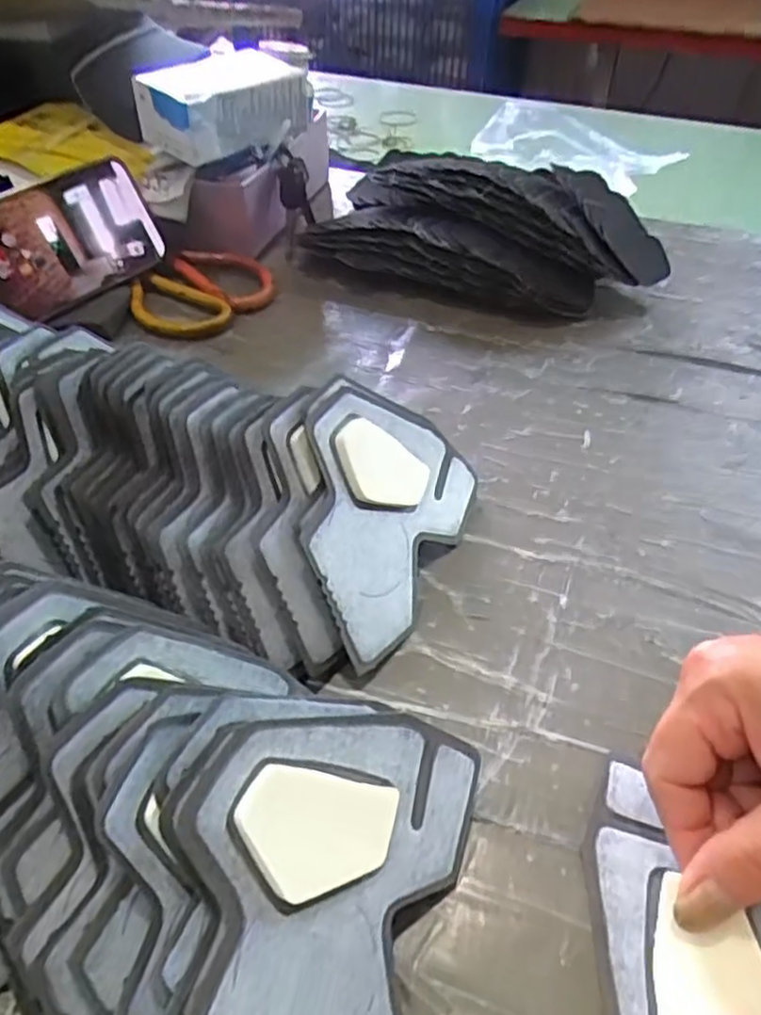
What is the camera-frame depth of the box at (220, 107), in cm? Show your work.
Opposite edges: (140, 128), (310, 85)
Physical size parallel to the image plane: about 12.6 cm
Apparent size = sqrt((310 - 140)^2 + (128 - 85)^2) = 175 px
Focal length: about 710 px
Distance from the camera = focal length * physical size / apparent size = 710 * 12.6 / 175 = 51.1 cm
